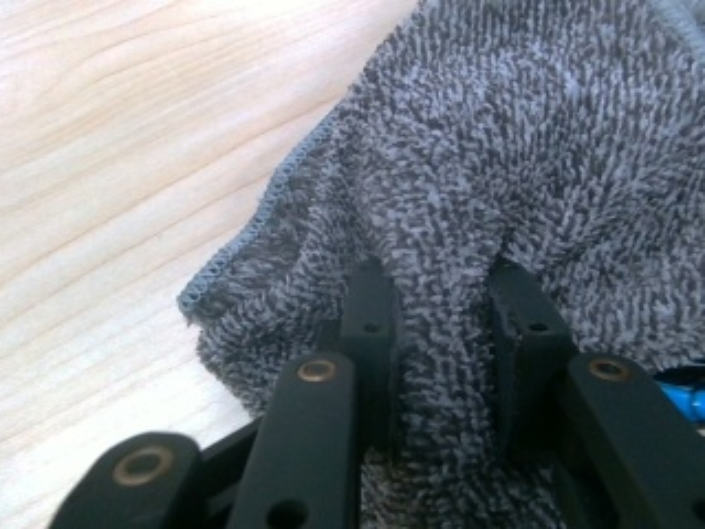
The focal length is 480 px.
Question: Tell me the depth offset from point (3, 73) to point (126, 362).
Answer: -2.4 centimetres

